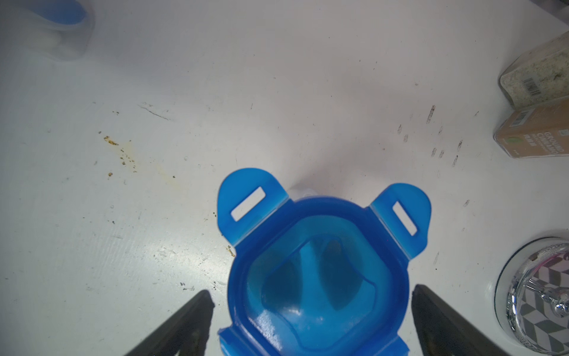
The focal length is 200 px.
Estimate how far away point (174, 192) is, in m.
0.225
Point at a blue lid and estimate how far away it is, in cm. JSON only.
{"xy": [319, 284], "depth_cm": 10.3}
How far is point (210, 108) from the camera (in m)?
0.221
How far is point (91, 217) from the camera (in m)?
0.219
